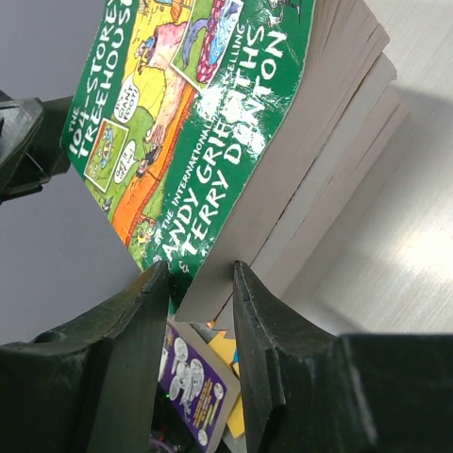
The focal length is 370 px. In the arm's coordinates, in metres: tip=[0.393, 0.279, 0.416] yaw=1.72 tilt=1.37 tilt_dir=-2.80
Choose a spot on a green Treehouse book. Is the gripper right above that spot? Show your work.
Green Treehouse book: at (183, 98)
Spot straight below the gripper: (199, 270)
Gap right in the picture ~ 0.012 m, ignoring height (the point only appears left of the landing spot because of the viewpoint)
Gap up in the picture ~ 0.067 m
Picture right, in the arm's axes = (cos(yaw), sin(yaw)) = (cos(1.72), sin(1.72)) = (-0.149, 0.989)
Picture up, in the arm's axes = (-sin(yaw), cos(yaw)) = (-0.989, -0.149)
Move = gap right * picture right + gap up * picture up = 0.012 * (-0.149, 0.989) + 0.067 * (-0.989, -0.149) = (-0.068, 0.002) m
Goal = tip + move = (0.393, 0.279) + (-0.068, 0.002) = (0.325, 0.281) m
Distance to move = sqrt((-0.068)**2 + 0.002**2) = 0.068 m
Lined up (within 0.02 m)? 0.068 >= 0.02, so no
